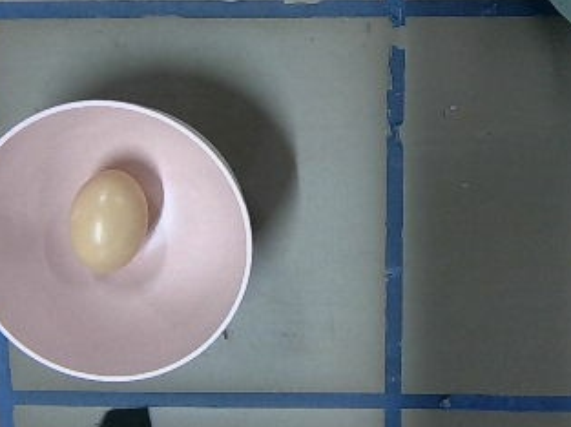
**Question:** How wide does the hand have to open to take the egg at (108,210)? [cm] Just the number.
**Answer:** 4.9

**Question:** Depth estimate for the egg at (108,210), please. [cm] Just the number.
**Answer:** 45.9

